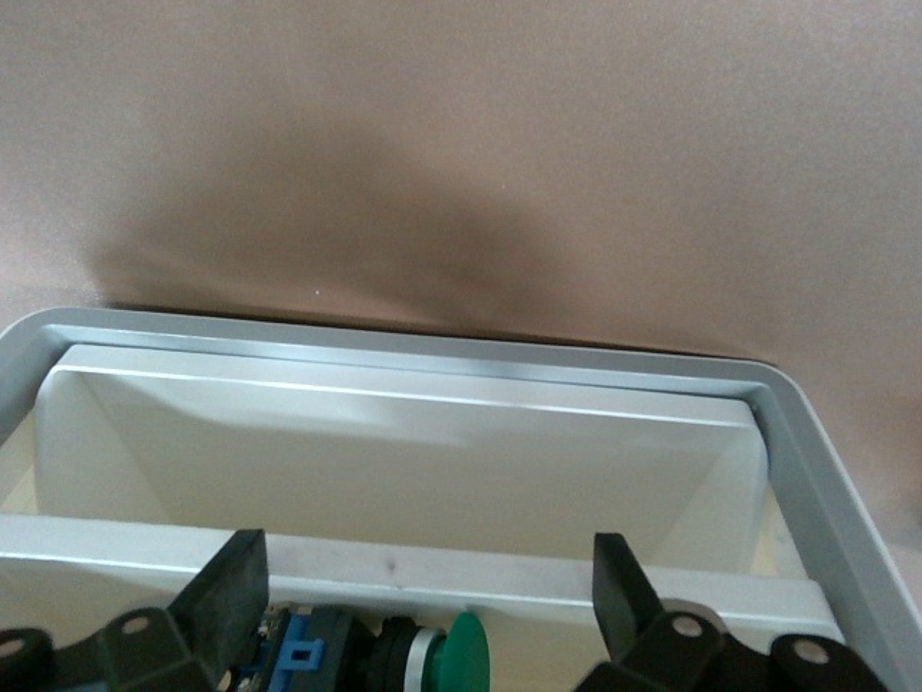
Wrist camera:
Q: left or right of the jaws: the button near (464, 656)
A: Right
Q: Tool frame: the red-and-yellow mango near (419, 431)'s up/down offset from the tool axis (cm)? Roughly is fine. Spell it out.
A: Not in this picture
